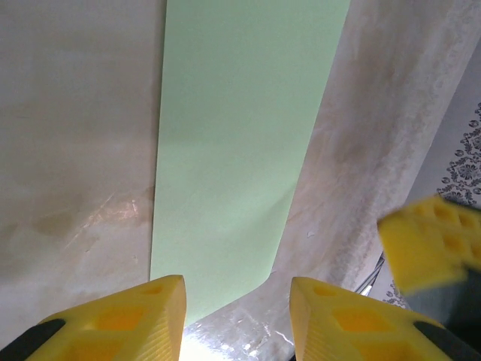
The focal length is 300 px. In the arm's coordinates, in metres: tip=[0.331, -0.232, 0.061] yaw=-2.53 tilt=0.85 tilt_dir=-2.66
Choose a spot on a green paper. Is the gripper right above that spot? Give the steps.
Green paper: pixel (248, 63)
Where the gripper would land: (153, 227)
Gap right in the image ~ 0.054 m
Gap up in the image ~ 0.056 m
Image right, in the arm's axes = (cos(yaw), sin(yaw)) = (cos(-2.53), sin(-2.53)) = (-0.819, -0.574)
Image up, in the arm's axes = (-sin(yaw), cos(yaw)) = (0.574, -0.819)
Move = gap right * image right + gap up * image up = 0.054 * (-0.819, -0.574) + 0.056 * (0.574, -0.819) = (-0.012, -0.077) m
Goal = tip + move = (0.331, -0.232) + (-0.012, -0.077) = (0.319, -0.309) m
Distance to move = sqrt((-0.012)**2 + (-0.077)**2) = 0.078 m
Lined up (within 0.02 m)? 0.078 >= 0.02, so no
